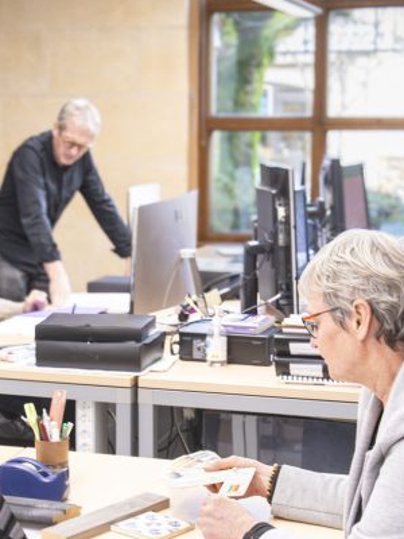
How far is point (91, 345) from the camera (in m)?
3.252
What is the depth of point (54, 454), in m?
2.246
